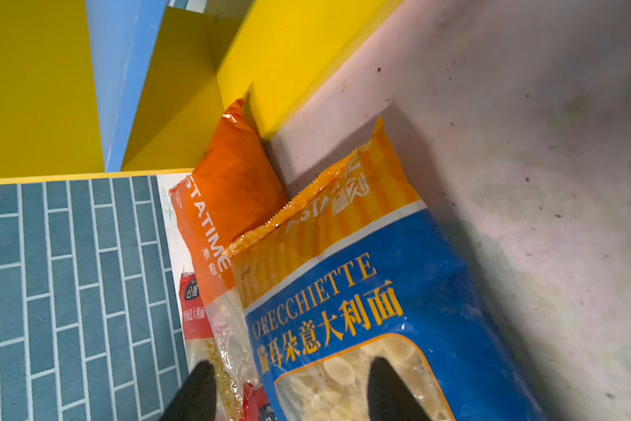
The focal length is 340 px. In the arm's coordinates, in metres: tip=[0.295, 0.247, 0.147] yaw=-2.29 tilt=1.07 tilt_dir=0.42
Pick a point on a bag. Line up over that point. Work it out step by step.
Bag: at (355, 285)
Going straight down, the gripper lands at: (513, 279)
Offset right in the picture ≈ -0.046 m
Offset up in the picture ≈ -0.006 m
Picture right, in the arm's axes = (cos(yaw), sin(yaw)) = (cos(-2.29), sin(-2.29)) = (-0.659, -0.752)
Picture up, in the arm's axes = (-sin(yaw), cos(yaw)) = (0.752, -0.659)
Move = offset right · picture right + offset up · picture up = -0.046 · (-0.659, -0.752) + (-0.006) · (0.752, -0.659) = (0.026, 0.039) m
New position = tip + move = (0.295, 0.247) + (0.026, 0.039) = (0.321, 0.286) m
Length of the move = √(0.026² + 0.039²) = 0.047 m
Lined up to begin with (within 0.02 m)? 0.047 ≥ 0.02, so no
